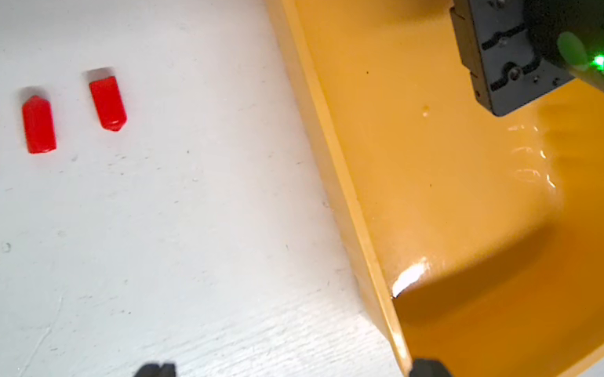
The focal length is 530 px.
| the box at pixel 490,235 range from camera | 31.7 centimeters |
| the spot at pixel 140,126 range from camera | 25.3 centimeters |
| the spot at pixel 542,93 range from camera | 22.0 centimeters |
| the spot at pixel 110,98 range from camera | 24.3 centimeters |
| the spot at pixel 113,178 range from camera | 25.2 centimeters |
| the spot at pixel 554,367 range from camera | 26.9 centimeters |
